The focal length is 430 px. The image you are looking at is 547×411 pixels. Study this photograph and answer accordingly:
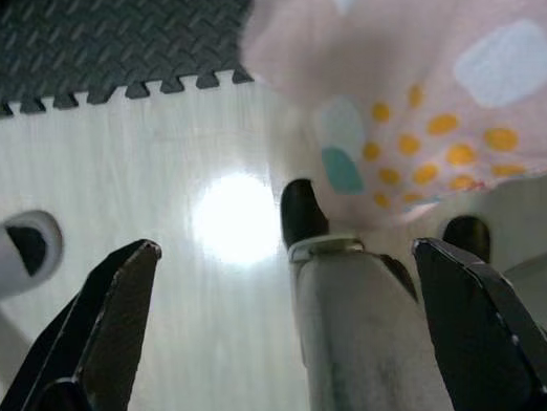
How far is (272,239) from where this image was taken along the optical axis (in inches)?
25.80

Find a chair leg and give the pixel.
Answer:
(360, 349)

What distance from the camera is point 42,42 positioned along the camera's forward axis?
24.06 inches

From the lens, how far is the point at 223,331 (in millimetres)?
676

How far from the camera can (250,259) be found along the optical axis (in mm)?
661

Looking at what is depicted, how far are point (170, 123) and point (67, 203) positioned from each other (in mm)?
210

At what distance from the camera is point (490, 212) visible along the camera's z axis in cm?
63.3

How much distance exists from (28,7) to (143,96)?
202 mm

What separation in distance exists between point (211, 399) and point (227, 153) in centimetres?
40.1

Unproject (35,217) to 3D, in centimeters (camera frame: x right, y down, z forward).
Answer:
(-37.8, 1.9, 66.1)

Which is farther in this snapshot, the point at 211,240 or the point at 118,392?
the point at 211,240

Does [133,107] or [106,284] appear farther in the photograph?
[133,107]

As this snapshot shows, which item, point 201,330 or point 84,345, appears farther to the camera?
point 201,330

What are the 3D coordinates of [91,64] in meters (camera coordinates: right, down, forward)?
(-0.266, -0.206, 0.616)

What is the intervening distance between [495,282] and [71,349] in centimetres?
7.9

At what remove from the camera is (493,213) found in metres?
0.633

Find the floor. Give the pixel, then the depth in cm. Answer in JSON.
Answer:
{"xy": [170, 306], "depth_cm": 67.5}

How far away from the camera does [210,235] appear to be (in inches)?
25.94

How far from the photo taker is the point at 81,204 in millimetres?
661
